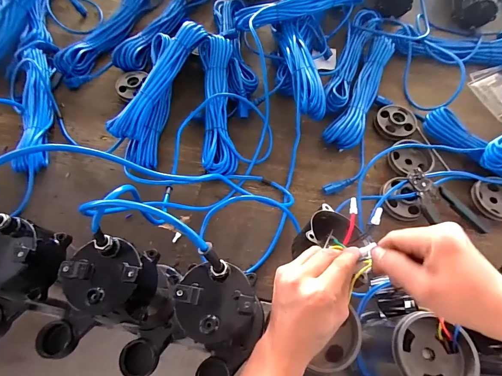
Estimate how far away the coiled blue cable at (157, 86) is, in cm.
69.7
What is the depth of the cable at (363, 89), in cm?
72.0
